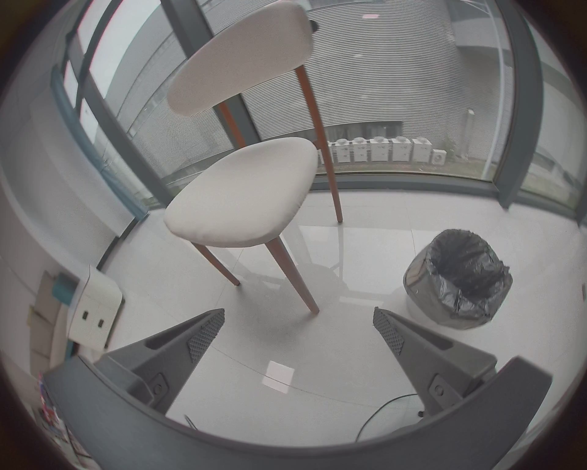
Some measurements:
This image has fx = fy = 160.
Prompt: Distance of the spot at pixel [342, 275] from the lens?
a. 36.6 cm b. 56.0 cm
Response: b. 56.0 cm

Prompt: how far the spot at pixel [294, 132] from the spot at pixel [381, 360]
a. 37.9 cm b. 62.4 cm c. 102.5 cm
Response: c. 102.5 cm

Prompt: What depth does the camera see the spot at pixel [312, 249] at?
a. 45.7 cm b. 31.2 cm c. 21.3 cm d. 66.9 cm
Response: d. 66.9 cm

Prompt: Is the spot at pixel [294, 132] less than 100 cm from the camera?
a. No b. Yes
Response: b. Yes

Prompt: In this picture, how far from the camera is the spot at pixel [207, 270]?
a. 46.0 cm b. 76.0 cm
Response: b. 76.0 cm

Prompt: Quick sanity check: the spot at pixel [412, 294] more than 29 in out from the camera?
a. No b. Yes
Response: a. No

